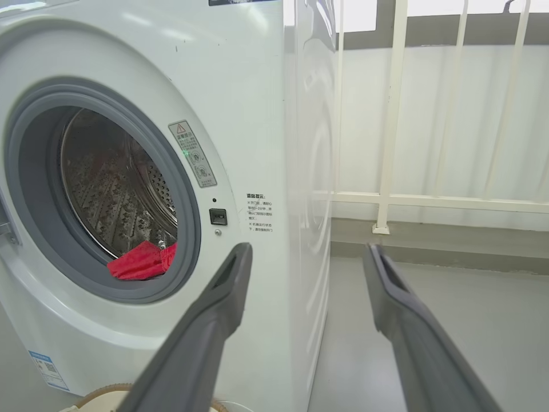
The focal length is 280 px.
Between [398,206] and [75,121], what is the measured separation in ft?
3.677

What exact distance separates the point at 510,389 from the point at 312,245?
0.561 metres

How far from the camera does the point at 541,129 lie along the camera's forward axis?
0.892m

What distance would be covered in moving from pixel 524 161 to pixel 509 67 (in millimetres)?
341

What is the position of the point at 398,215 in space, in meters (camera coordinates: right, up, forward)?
(0.547, -0.042, 1.190)

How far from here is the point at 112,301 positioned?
0.479 m

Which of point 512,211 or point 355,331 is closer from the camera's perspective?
point 355,331

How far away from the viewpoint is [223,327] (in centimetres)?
7.9

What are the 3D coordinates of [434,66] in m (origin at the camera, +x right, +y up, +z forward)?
(0.571, 0.502, 0.941)

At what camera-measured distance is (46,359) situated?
1.882ft

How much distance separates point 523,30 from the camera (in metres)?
0.802

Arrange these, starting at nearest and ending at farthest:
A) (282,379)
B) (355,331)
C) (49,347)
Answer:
1. (282,379)
2. (49,347)
3. (355,331)

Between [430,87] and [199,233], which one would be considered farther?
[430,87]

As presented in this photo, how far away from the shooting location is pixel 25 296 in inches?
20.13

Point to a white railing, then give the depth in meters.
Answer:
[390, 115], 0.970 meters

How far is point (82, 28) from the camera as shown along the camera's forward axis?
0.307 meters

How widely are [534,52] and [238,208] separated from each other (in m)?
1.165

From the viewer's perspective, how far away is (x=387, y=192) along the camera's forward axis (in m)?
1.061
